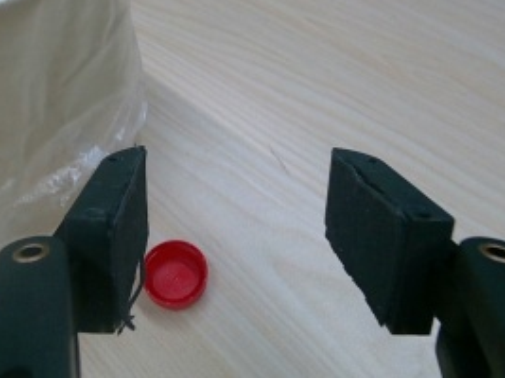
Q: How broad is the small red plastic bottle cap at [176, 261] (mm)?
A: Approximately 31 mm
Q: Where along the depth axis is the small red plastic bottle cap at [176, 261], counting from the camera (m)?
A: Approximately 0.211 m
